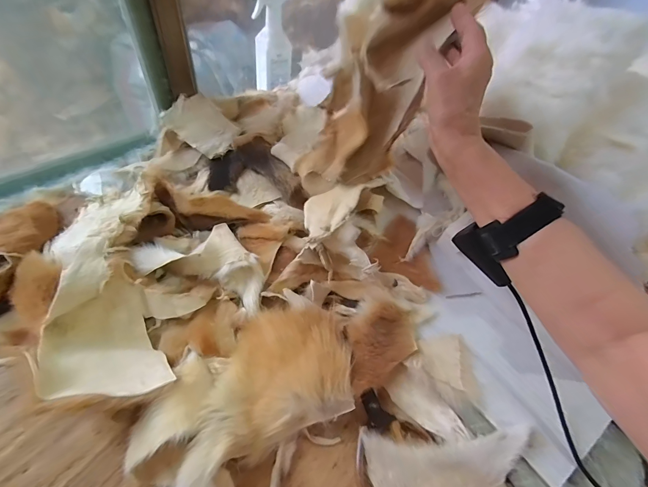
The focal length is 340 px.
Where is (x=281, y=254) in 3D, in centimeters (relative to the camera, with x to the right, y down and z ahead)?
(-5.9, 1.4, 46.2)

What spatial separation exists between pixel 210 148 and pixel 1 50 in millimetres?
1345

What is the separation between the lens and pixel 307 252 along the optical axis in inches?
18.03

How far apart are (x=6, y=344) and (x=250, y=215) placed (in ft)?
1.060

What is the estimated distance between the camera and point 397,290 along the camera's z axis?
0.459 m

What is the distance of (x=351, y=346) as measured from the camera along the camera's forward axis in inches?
16.25

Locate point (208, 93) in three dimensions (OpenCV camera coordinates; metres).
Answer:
(-0.515, -0.662, 1.438)

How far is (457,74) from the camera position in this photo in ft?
1.006

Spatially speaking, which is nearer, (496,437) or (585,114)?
(496,437)

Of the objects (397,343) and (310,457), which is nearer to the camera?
(310,457)

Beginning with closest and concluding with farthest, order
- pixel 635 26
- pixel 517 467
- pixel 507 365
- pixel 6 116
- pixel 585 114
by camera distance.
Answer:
1. pixel 517 467
2. pixel 507 365
3. pixel 585 114
4. pixel 635 26
5. pixel 6 116

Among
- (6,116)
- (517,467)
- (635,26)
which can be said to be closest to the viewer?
(517,467)

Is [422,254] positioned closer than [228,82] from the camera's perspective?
Yes

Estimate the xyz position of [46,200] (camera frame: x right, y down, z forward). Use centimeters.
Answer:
(-41.8, -6.5, 48.5)

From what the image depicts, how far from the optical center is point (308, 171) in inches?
18.98

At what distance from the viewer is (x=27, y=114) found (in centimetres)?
134.5

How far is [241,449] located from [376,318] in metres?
0.201

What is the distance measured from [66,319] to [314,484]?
0.337 m

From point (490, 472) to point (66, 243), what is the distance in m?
0.562

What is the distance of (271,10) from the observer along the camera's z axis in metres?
0.637

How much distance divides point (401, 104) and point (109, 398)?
0.458 meters

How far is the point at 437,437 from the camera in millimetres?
395

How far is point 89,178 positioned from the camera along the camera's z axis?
1.683ft
